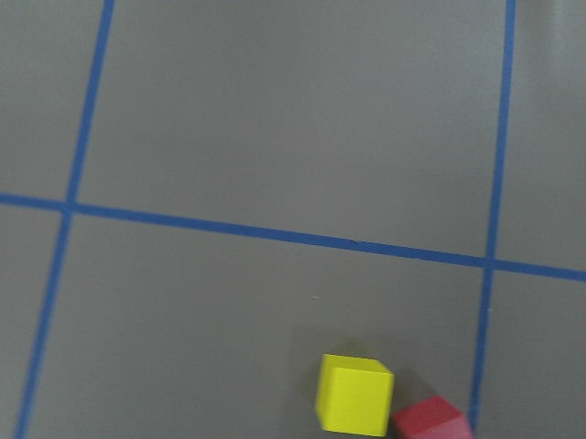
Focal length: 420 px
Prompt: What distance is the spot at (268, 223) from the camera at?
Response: Close to 40.1 cm.

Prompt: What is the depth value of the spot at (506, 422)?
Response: About 40.2 cm.

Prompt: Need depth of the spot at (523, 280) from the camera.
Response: I'd say 41.5 cm.

